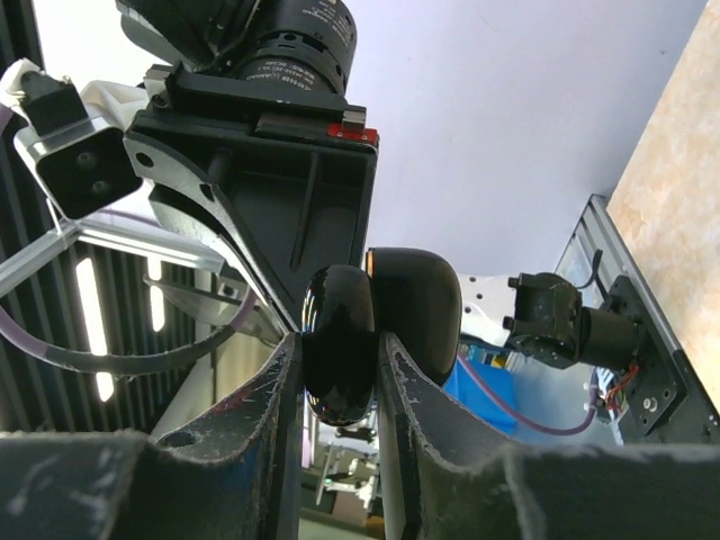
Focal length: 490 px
distance camera the spot at pixel (611,47)
1. 261.7 centimeters 2. 130.3 centimeters 3. 64.9 centimeters
-> 3
Would you say the spot at pixel (599,291) sits under 35 centimeters away from the camera?
1. Yes 2. No
-> 2
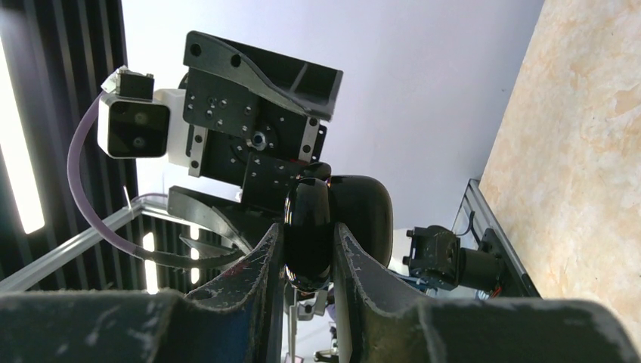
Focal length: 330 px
distance camera the spot at pixel (539,229)
1. 87.9 centimeters 2. 44.8 centimeters
-> 2
Would you say the spot at pixel (23,281) sits under 54 centimeters away from the camera?
1. Yes 2. No
-> 2
